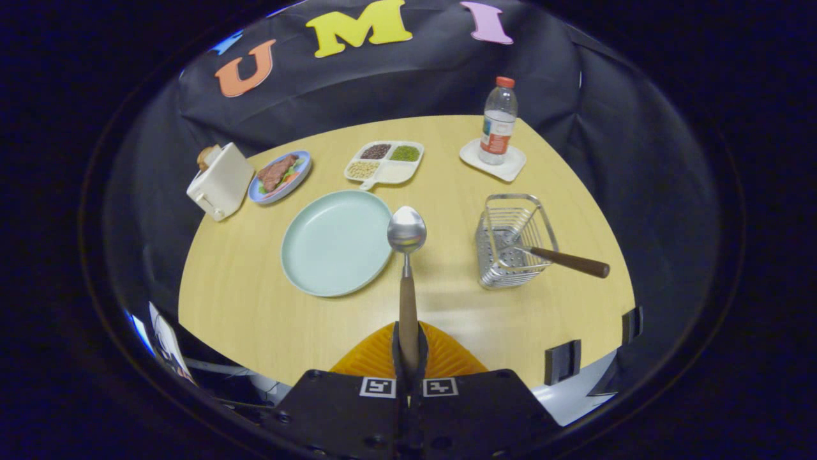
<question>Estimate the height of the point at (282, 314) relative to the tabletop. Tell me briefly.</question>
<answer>Measured up from the tabletop, the point at (282, 314) is at 0.0 cm.</answer>
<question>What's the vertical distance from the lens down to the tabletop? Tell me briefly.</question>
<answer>The lens's height over the tabletop is 27.9 cm.</answer>
